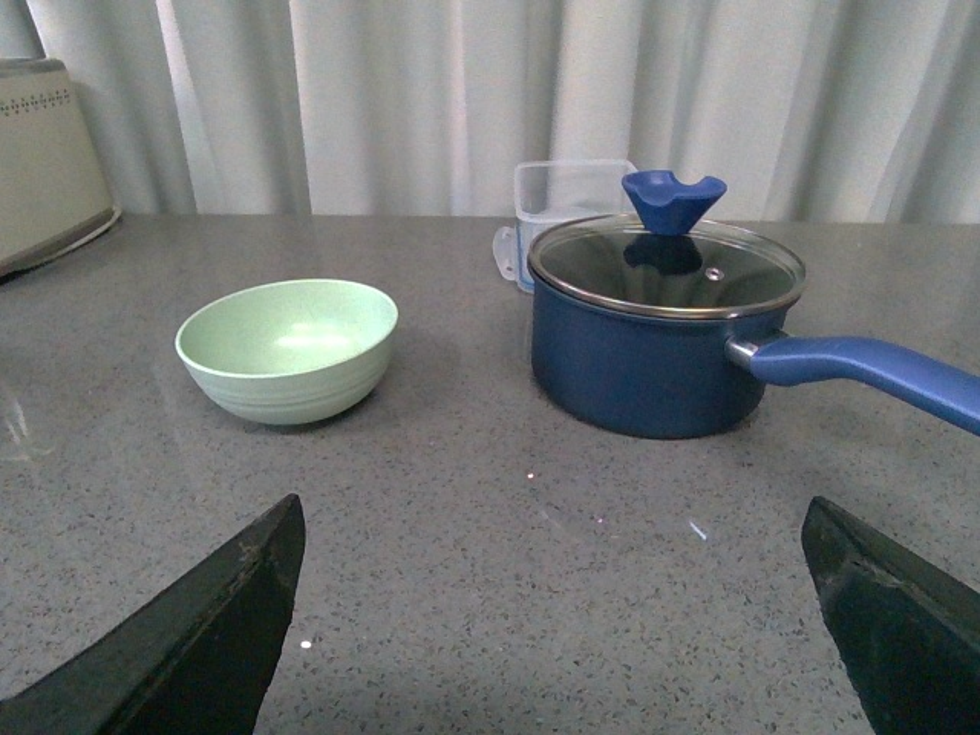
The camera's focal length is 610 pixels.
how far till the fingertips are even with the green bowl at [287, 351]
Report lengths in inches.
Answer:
11.9 inches
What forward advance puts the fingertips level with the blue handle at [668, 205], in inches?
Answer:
10.7 inches
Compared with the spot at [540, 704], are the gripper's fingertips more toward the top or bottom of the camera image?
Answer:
top
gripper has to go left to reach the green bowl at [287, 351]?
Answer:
yes
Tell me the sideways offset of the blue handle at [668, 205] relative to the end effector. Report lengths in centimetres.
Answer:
right by 9.2 centimetres
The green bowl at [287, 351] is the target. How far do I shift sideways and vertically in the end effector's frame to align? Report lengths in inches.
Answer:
left by 6.0 inches, down by 5.1 inches
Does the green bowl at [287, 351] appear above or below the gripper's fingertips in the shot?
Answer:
above
